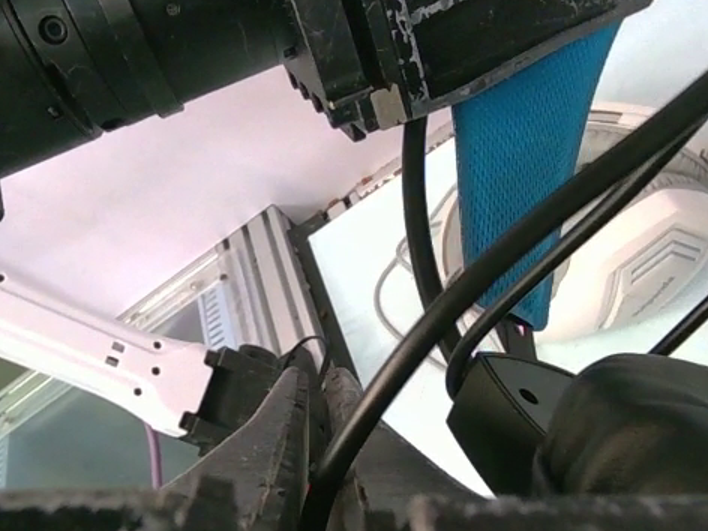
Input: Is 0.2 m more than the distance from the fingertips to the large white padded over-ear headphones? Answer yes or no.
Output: No
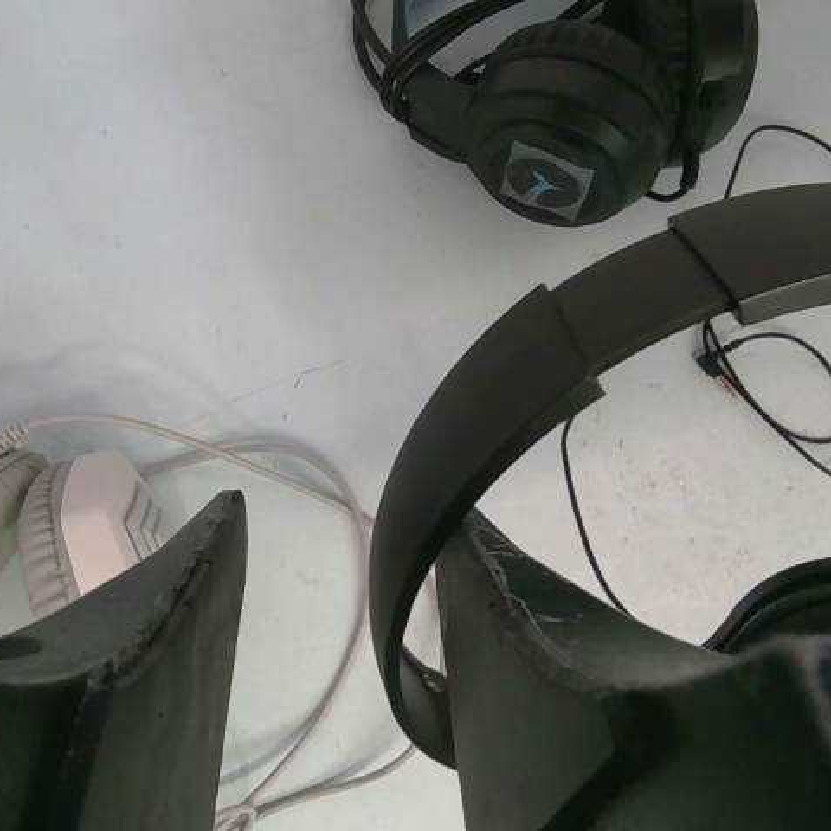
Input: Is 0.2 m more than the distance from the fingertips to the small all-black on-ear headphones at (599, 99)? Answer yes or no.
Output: No
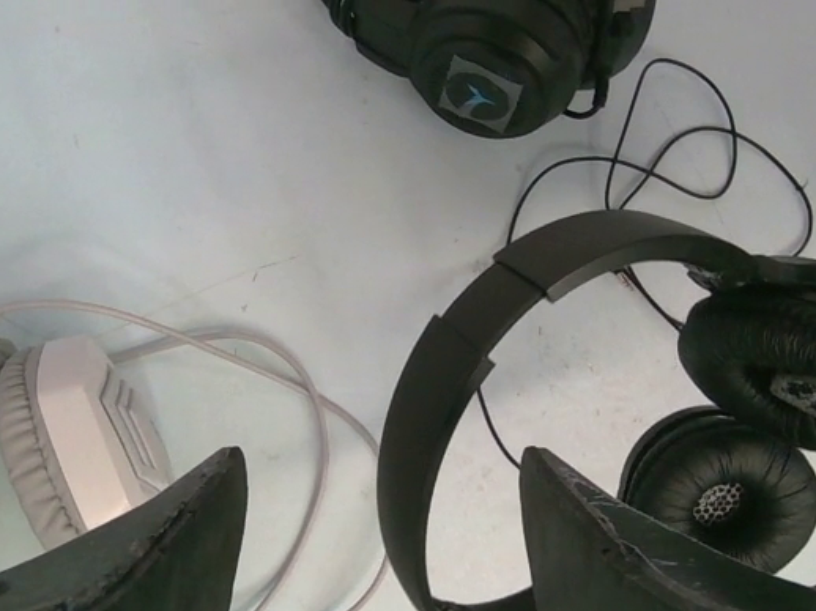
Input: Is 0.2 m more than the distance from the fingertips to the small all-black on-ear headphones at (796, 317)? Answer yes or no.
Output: Yes
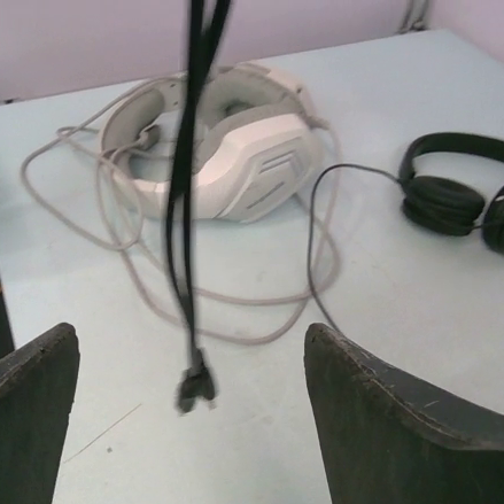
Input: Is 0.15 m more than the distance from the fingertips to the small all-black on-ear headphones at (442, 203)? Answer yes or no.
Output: No
